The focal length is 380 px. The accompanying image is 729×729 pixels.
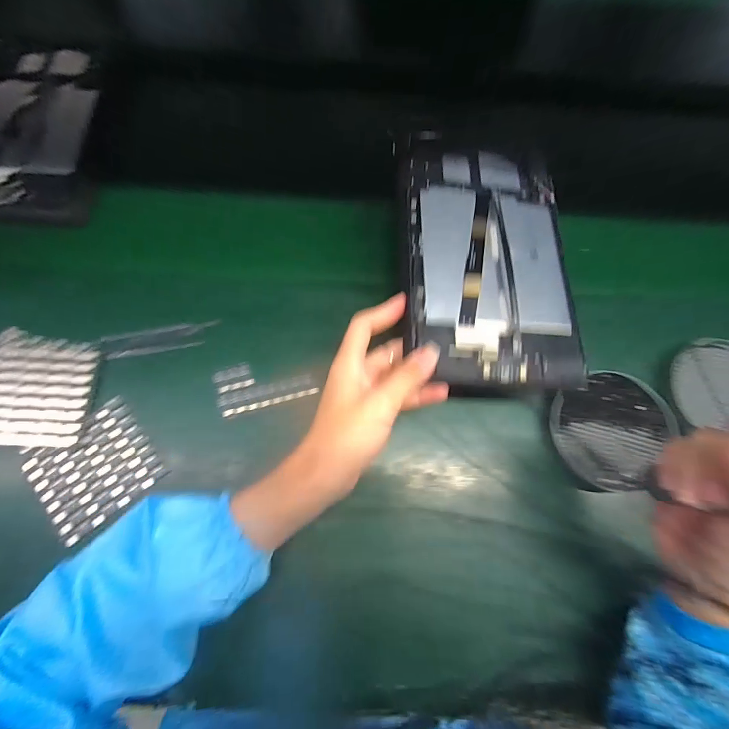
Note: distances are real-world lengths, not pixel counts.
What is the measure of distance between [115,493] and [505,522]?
0.364 m

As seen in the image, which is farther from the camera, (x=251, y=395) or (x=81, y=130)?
(x=81, y=130)

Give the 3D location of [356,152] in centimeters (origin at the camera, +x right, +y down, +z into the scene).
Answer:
(-1.8, -50.0, 90.6)

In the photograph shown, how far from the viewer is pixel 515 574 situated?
35.0cm

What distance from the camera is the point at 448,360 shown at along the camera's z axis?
308mm

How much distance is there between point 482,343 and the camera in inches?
12.26

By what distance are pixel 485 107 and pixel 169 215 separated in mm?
698

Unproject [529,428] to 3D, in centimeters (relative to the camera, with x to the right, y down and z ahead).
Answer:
(15.8, 6.2, 36.9)

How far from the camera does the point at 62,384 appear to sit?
1.261 ft

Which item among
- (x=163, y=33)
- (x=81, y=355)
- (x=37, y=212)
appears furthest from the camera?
(x=163, y=33)

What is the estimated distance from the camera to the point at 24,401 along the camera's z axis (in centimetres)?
37.5

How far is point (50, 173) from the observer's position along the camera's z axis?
43.7cm

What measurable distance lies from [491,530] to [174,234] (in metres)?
0.479

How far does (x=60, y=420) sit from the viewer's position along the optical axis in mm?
370

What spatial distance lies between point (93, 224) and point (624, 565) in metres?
0.653

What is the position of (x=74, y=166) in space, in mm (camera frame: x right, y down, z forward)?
(-337, -230, 447)

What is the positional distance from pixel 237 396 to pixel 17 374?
216mm

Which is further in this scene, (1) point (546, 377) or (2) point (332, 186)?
(2) point (332, 186)

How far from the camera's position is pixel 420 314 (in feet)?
1.029

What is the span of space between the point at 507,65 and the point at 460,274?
2.281ft

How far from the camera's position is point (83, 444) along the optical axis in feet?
1.207

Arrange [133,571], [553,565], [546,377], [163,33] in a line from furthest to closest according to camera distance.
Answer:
[163,33] > [553,565] > [546,377] > [133,571]

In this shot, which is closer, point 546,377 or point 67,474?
point 546,377
